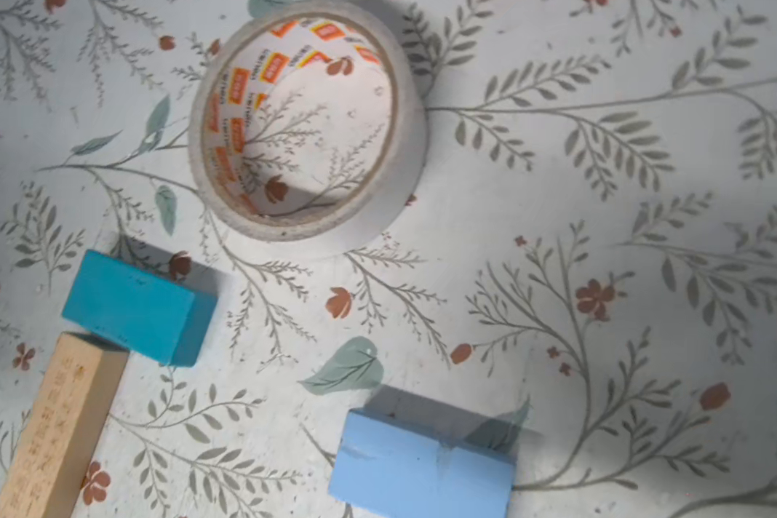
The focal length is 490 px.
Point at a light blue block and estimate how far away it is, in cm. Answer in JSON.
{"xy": [422, 481], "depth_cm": 16.4}
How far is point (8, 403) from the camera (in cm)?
22.7
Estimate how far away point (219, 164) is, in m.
0.20
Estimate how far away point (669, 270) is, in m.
0.17
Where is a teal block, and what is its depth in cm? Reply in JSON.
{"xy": [140, 308], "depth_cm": 20.1}
